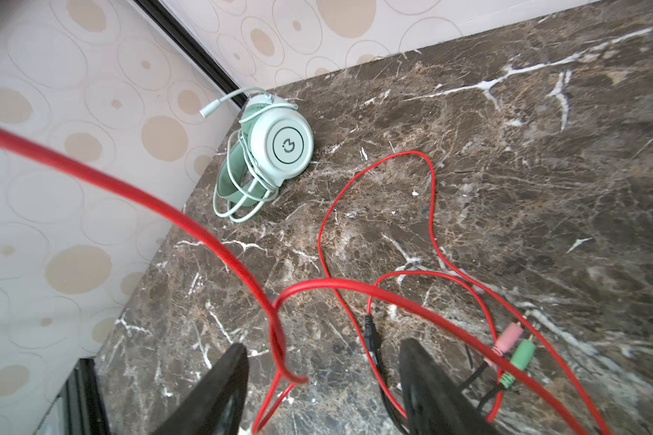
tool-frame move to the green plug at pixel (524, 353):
Right: 14.1 centimetres, then down: 7.3 centimetres, then forward: 4.9 centimetres.
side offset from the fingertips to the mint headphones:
Left: 7.2 centimetres.
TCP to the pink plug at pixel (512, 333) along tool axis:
6.0 centimetres.
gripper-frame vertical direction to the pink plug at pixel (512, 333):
Down.
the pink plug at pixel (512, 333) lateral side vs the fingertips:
Right.
